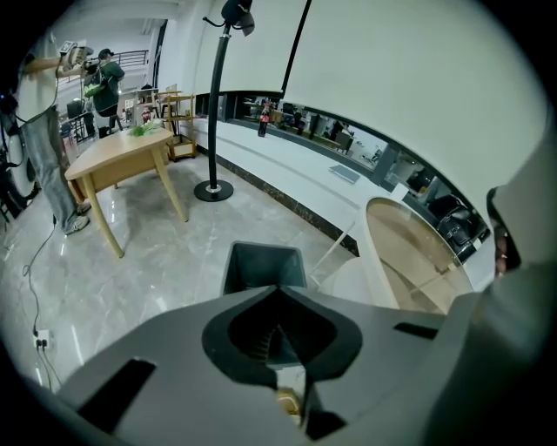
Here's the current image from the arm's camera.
Q: Find the bin. Give the pixel, then the depth in inches. Write "absent" for anything that's not in the picture.
A: 264,266, 15 inches
